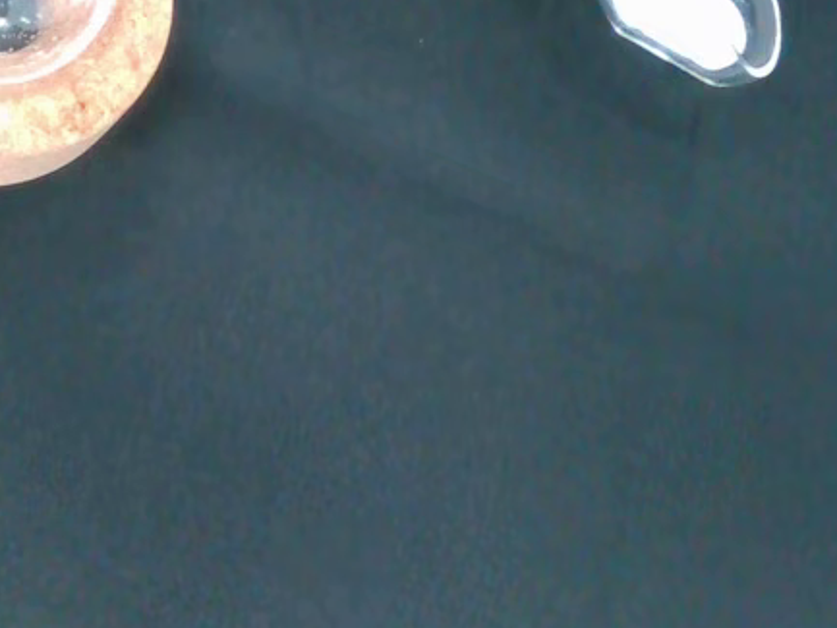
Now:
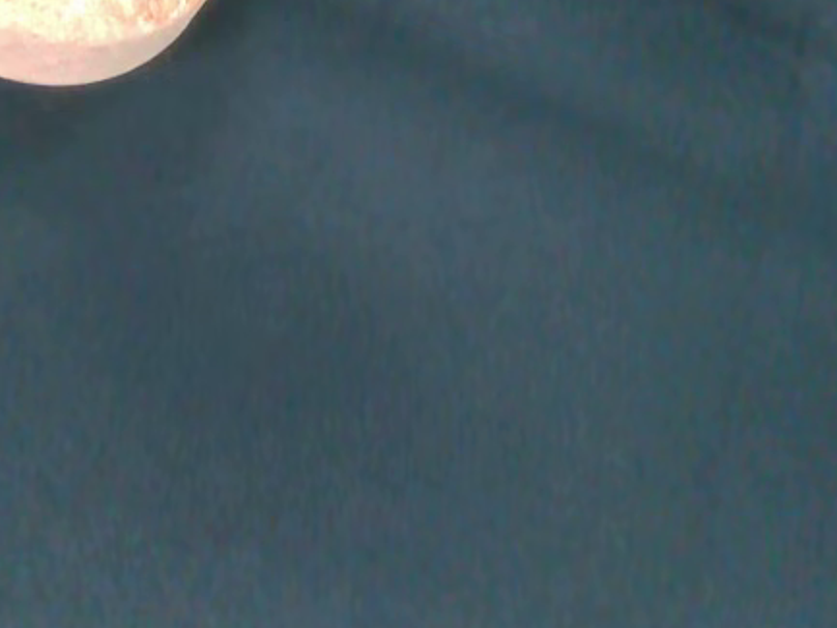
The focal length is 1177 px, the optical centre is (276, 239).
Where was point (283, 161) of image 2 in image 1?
[203, 258]
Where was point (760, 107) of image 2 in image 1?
[654, 200]
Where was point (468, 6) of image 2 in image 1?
[382, 105]
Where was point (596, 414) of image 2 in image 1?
[501, 500]
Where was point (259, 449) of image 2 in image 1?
[177, 544]
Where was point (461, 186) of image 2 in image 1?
[374, 280]
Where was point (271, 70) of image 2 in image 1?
[192, 169]
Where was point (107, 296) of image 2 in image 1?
[27, 396]
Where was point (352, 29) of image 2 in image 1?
[271, 128]
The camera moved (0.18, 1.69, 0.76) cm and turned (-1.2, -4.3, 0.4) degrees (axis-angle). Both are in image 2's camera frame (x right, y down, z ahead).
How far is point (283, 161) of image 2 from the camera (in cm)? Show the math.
Same point in image 1: (203, 258)
Lens distortion: small
Without the rotation = (203, 258) rotated by (1.2, 4.3, -0.4) degrees = (291, 234)
Disparity in y = 234 - 161 = 73 px
Pixels from centre = 234 - 239 = -5 px
Depth = (focal length · move down - pixels from centre · move ahead) / disparity = (1177 · 1.69 - (-5) · 0.76) / 73 = (1989.13 - (-3.8)) / 73 = 1992.93 / 73 = 27.3 cm
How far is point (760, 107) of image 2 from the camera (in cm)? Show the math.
Same point in image 1: (654, 200)
Lens distortion: small
Without the rotation = (654, 200) rotated by (1.2, 4.3, -0.4) degrees = (754, 171)
Disparity in y = 171 - 107 = 64 px
Pixels from centre = 171 - 239 = -68 px
Depth = (focal length · move down - pixels from centre · move ahead) / disparity = (1177 · 1.69 - (-68) · 0.76) / 64 = (1989.13 - (-51.68)) / 64 = 2040.81 / 64 = 31.9 cm
